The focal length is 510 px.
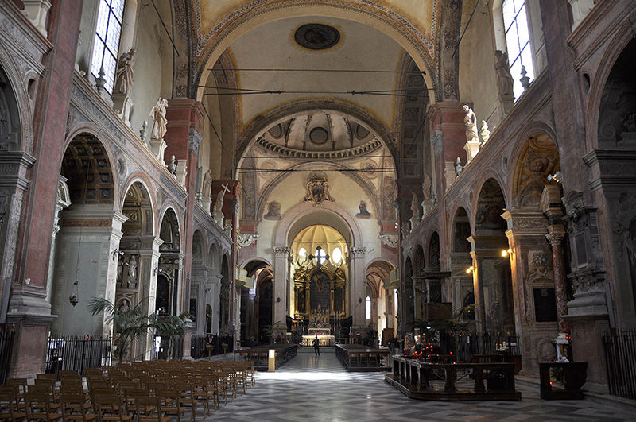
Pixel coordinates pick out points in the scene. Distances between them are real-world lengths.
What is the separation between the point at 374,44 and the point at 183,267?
1349 cm

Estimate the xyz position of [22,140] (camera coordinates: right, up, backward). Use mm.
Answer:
(-5037, 1207, -8781)

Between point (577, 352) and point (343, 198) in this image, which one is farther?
point (343, 198)

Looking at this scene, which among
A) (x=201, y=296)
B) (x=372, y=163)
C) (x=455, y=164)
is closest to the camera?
(x=455, y=164)

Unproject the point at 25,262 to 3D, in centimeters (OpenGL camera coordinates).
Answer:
(-491, -87, -866)

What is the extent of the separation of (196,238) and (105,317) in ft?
32.8

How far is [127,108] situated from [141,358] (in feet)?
22.8

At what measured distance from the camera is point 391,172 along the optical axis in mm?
36344

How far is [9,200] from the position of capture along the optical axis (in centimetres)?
859

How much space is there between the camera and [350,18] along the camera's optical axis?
20000 mm

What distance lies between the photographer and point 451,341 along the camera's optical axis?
16734 millimetres

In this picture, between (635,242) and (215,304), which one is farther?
(215,304)

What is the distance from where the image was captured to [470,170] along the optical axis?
52.1 feet

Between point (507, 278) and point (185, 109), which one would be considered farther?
point (185, 109)

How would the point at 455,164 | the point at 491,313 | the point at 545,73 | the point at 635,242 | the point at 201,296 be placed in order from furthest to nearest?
the point at 201,296 > the point at 455,164 > the point at 491,313 > the point at 545,73 > the point at 635,242

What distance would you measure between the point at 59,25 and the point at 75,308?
6.51 m

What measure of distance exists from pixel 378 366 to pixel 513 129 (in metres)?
9.50

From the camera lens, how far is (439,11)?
726 inches

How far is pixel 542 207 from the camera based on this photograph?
11789mm

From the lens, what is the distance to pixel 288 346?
2505cm

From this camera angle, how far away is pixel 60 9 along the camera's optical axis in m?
9.77

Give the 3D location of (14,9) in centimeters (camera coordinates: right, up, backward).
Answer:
(-487, 323, -827)

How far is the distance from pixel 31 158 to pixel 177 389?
5.04 metres
